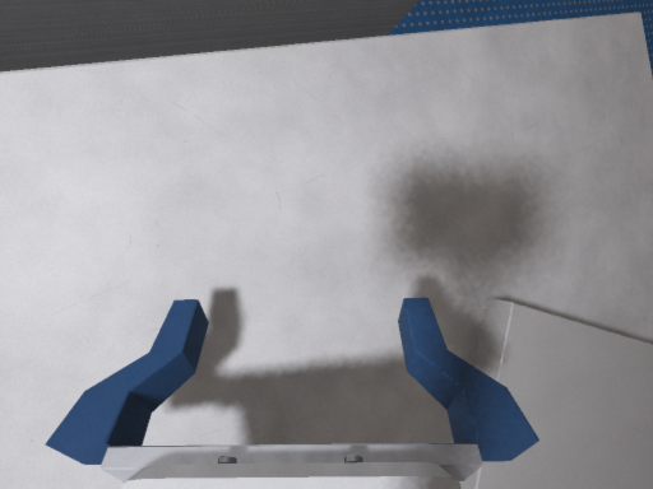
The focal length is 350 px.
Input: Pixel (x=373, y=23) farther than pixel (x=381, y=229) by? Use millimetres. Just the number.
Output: 351
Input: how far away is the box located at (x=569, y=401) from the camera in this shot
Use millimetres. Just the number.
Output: 232
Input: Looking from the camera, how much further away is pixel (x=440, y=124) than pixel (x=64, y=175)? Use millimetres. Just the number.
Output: 72
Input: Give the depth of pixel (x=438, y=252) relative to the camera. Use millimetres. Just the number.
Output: 220
